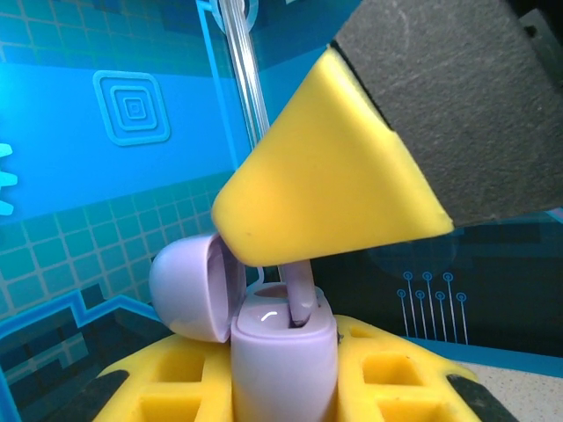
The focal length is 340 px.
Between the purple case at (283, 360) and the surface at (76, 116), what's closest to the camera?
purple case at (283, 360)
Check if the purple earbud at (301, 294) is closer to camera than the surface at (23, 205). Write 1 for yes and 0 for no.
1
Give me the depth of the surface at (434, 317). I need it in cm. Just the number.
66.6
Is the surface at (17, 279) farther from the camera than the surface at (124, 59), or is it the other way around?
surface at (124, 59)
